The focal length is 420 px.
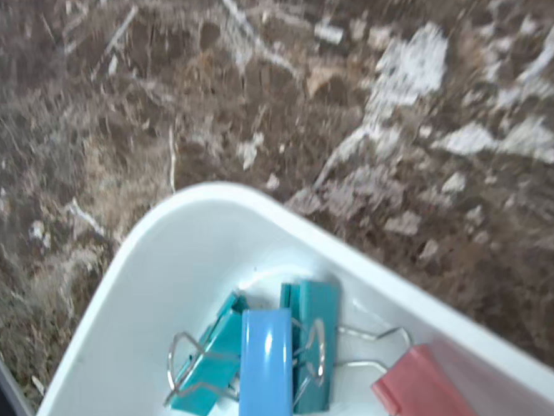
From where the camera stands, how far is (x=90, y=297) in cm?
26.5

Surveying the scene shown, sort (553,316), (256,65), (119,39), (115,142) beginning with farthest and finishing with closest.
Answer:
1. (119,39)
2. (115,142)
3. (256,65)
4. (553,316)

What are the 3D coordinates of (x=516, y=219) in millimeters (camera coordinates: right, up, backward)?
(95, -5, -159)

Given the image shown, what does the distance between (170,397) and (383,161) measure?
5.46 inches

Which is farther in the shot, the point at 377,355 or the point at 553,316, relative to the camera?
the point at 377,355

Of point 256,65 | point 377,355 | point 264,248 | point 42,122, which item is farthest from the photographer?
point 42,122

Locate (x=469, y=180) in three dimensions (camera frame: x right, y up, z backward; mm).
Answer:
(81, 10, -172)

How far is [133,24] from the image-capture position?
1.007ft

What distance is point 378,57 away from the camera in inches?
8.19

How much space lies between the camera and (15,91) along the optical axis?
1.188 ft

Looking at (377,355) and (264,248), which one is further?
(264,248)

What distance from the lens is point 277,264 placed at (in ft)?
0.646

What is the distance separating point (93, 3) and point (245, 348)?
286mm

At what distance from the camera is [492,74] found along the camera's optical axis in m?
0.179

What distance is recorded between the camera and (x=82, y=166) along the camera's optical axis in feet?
0.979

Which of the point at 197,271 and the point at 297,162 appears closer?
the point at 197,271

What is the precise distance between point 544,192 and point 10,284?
0.332 meters

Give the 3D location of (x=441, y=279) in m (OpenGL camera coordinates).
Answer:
(0.068, -0.028, -0.166)

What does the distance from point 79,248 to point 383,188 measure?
0.201 meters

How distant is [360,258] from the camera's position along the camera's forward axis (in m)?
0.118

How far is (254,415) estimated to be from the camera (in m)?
0.147

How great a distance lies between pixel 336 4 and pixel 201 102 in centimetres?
9.1

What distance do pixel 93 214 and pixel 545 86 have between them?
25.7 centimetres
